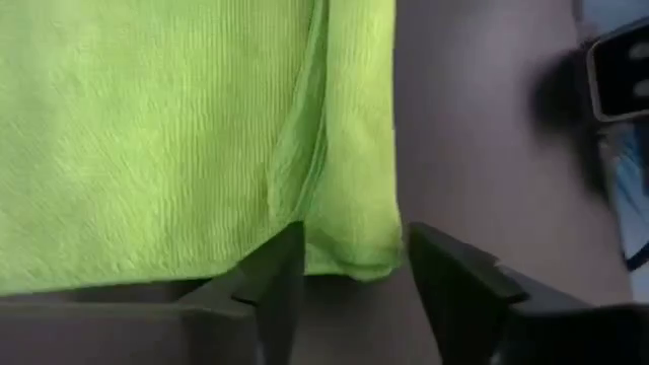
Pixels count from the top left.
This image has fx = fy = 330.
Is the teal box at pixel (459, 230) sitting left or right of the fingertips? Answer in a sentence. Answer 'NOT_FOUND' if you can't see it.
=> NOT_FOUND
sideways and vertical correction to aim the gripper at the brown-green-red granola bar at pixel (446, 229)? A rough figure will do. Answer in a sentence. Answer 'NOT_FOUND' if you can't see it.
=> NOT_FOUND
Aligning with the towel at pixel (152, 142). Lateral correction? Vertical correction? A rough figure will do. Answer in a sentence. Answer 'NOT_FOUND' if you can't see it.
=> The planar move that aligns the end effector with the towel at pixel (152, 142) is 3 inches to the left and 1 inch up.
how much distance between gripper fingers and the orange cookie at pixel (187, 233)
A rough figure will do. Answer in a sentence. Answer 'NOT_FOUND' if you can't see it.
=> NOT_FOUND
